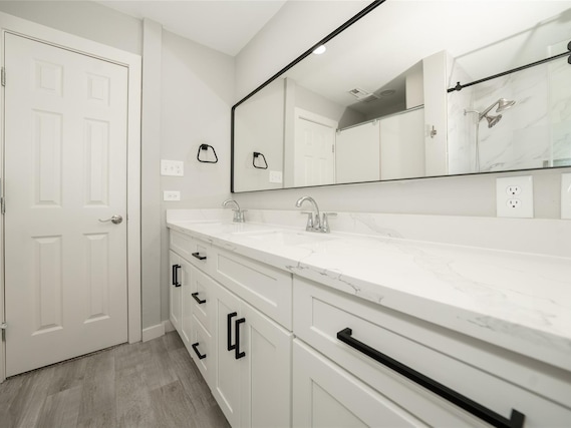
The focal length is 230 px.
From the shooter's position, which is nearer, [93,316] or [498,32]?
[498,32]

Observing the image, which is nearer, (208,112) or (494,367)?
(494,367)

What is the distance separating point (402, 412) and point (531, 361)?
0.22 m

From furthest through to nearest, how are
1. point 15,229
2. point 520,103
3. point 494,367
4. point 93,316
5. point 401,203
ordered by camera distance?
point 93,316 → point 15,229 → point 401,203 → point 520,103 → point 494,367

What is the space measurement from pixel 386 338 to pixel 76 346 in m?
1.93

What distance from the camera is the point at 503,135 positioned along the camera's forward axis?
74 cm

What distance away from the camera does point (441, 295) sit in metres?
0.37

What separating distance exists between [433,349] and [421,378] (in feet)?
0.16

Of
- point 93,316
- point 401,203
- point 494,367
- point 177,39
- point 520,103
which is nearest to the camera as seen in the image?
point 494,367

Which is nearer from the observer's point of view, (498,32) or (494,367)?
(494,367)

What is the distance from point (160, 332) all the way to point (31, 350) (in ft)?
2.23

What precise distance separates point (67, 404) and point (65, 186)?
1184 mm

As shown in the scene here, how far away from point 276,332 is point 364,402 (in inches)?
10.9

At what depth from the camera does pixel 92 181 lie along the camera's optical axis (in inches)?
58.5

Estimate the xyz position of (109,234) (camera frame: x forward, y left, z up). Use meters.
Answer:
(1.55, 1.20, -0.14)

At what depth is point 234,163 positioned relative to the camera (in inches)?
81.2

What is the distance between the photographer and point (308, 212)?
1.29 meters

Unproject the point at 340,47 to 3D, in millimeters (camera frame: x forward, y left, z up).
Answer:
(1199, -280, 855)

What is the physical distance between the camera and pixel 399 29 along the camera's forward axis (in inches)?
37.8

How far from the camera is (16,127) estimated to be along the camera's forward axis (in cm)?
127

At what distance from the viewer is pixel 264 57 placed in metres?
1.76

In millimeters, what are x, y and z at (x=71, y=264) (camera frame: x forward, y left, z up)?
(1444, 1369, -321)

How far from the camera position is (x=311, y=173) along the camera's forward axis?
136 centimetres
